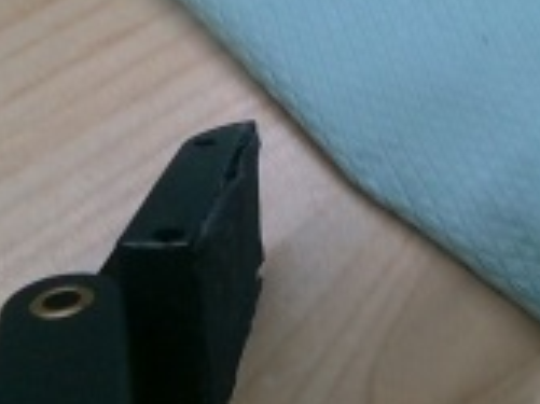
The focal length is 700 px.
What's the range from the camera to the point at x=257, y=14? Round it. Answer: It's 14 centimetres away.
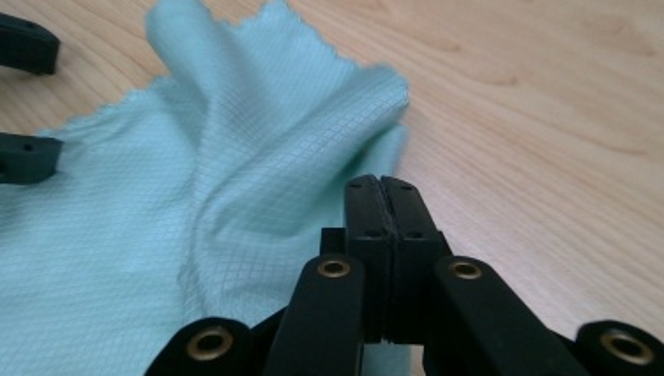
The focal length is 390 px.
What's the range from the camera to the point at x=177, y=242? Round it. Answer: It's 16 centimetres away.
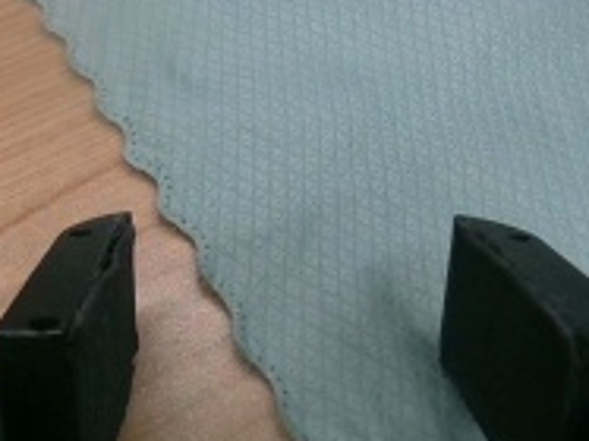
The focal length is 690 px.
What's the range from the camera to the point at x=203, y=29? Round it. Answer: It's 15 centimetres away.
